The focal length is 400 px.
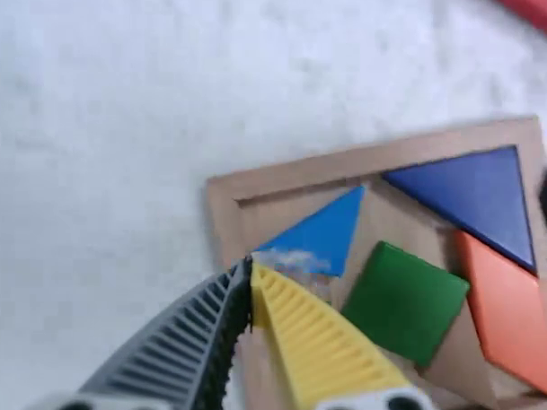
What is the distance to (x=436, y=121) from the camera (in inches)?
5.84

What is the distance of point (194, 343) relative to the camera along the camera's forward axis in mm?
85

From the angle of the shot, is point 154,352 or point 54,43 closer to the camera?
point 154,352

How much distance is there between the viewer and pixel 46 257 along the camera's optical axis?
151 mm

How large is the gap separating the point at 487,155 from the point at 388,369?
0.319 ft

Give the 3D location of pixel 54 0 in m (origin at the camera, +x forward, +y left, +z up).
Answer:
(0.144, 0.078, 0.073)

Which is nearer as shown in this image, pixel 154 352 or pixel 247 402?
pixel 154 352

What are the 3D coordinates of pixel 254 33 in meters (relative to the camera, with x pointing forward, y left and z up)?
(0.146, 0.007, 0.062)

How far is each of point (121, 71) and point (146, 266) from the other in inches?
2.82

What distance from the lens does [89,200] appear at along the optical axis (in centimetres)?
14.9

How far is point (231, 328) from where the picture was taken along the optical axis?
0.099m

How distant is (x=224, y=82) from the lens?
14.7cm

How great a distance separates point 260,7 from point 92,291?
4.74 inches

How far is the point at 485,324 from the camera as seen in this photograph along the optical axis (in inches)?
5.91

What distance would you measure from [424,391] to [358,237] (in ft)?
0.212

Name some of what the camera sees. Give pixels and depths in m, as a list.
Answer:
- light blue triangle (319, 238): 0.147 m
- dark blue triangle (476, 196): 0.146 m
- wooden tray (222, 211): 0.144 m

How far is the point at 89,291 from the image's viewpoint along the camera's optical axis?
0.151m
